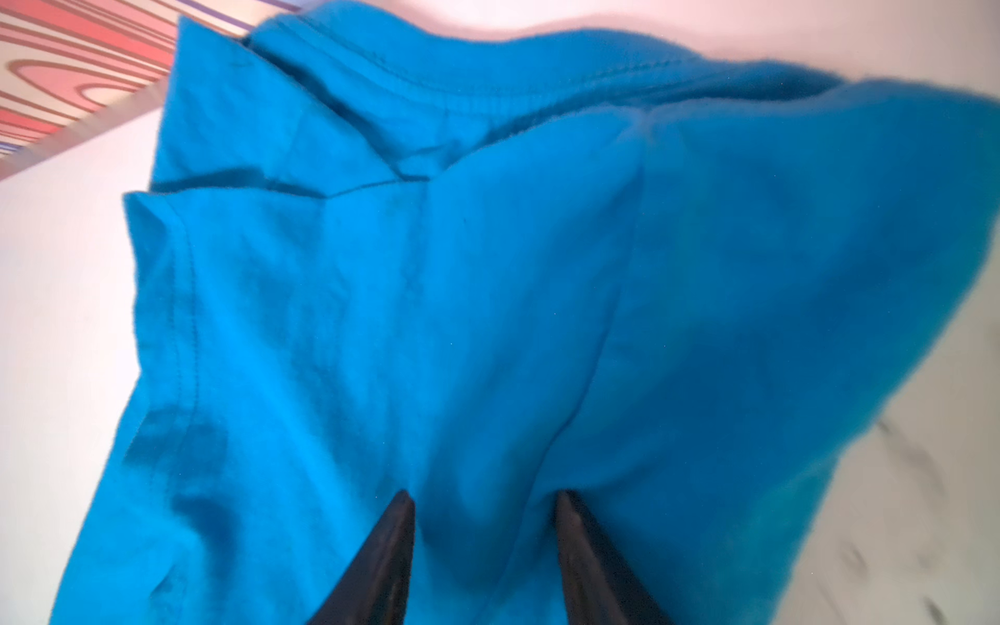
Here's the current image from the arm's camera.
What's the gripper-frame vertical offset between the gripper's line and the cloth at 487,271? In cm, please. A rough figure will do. 5cm up
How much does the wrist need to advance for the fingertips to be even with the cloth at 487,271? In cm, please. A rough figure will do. 4cm
